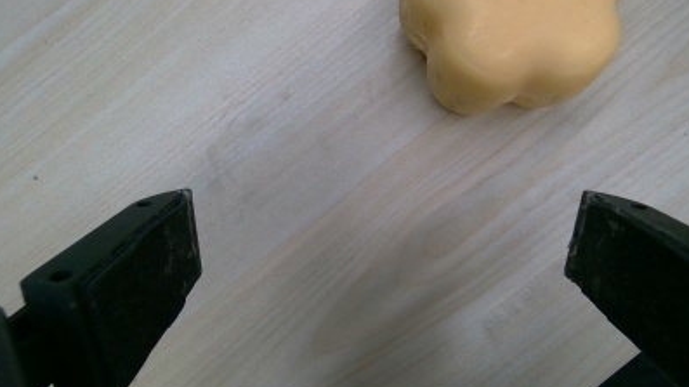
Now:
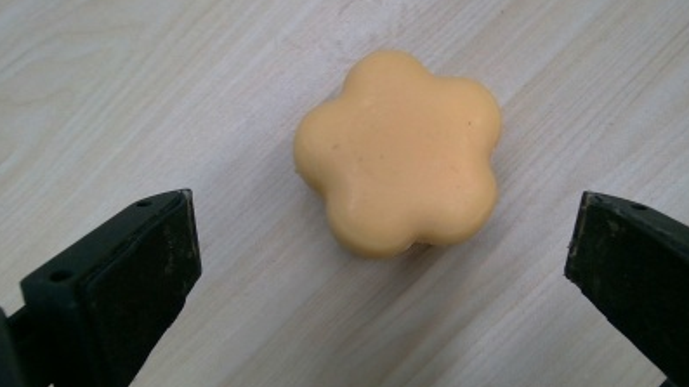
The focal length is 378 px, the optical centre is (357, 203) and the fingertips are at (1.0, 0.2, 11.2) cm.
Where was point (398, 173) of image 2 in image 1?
[524, 3]
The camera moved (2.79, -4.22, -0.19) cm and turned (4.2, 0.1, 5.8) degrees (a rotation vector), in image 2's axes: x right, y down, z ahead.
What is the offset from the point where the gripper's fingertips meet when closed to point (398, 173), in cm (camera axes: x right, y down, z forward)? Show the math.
Same point in image 1: (524, 3)
Lens distortion: small
With the camera's turn undone = (524, 3) rotated by (-4.2, -0.1, -5.8) degrees = (498, 22)
Disparity in y = 22 - 173 = -151 px
Pixels from centre = 22 - 203 = -181 px
Depth = (focal length * move down - pixels from centre * move ahead) / disparity = (378 * (-4.22) - (-181) * (-0.19)) / (-151) = (-1595.16 - 34.39) / (-151) = -1629.55 / (-151) = 10.8 cm
Right of the camera = (x - centre x) * depth / focal length = (398 - 357) * 10.8 / 378 = 1.2 cm
Down from the camera = (y - centre y) * depth / focal length = (173 - 203) * 10.8 / 378 = -0.9 cm
Offset = (right, down, depth) - fingertips = (1.2, -0.9, 10.8) - (1.0, 0.2, 11.2) = (0.2, -1.1, -0.4) cm
If I closed now, would that point be between the fingertips? maybe
